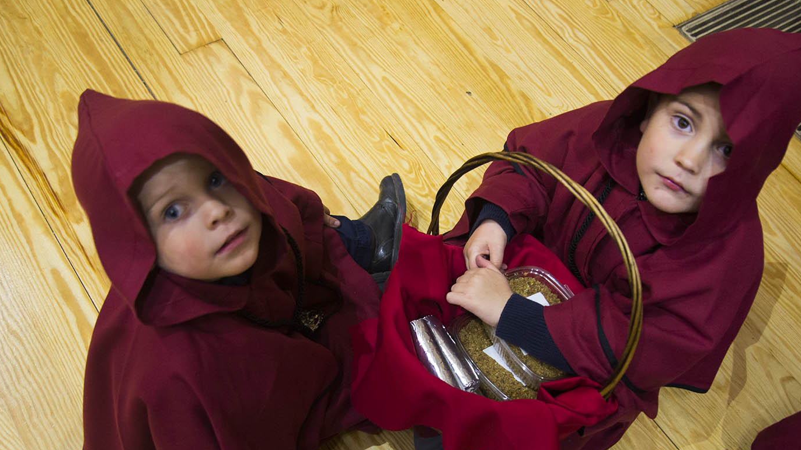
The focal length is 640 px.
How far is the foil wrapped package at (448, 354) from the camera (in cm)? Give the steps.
Endpoints: (424, 316), (477, 394)
True size ≈ 13.3 cm
Apparent size = √((477 − 424)² + (394 − 316)²) = 94 px
Depth = focal length × true size ÷ apparent size = 640 × 13.3 ÷ 94 = 90.6 cm
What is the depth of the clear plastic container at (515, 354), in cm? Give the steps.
Endpoints: (534, 266), (529, 388)
True size ≈ 17.3 cm
Apparent size = √((534 − 529)² + (388 − 266)²) = 122 px
Depth = focal length × true size ÷ apparent size = 640 × 17.3 ÷ 122 = 90.8 cm
